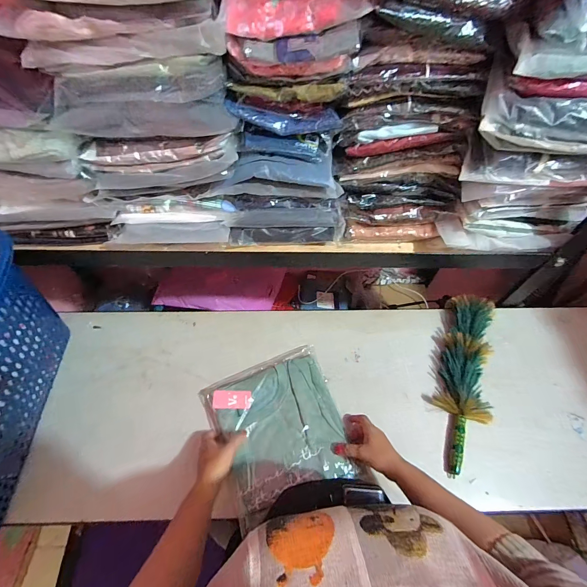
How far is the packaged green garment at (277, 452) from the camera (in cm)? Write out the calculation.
Endpoints: (210, 385), (262, 522)
True size ≈ 30.6 cm
Size in pixels = √((262 - 210)² + (522 - 385)²) = 147 px
Focal length ≈ 310 px
Depth = focal length · true size / size in pixels = 310 · 30.6 / 147 = 64.5 cm
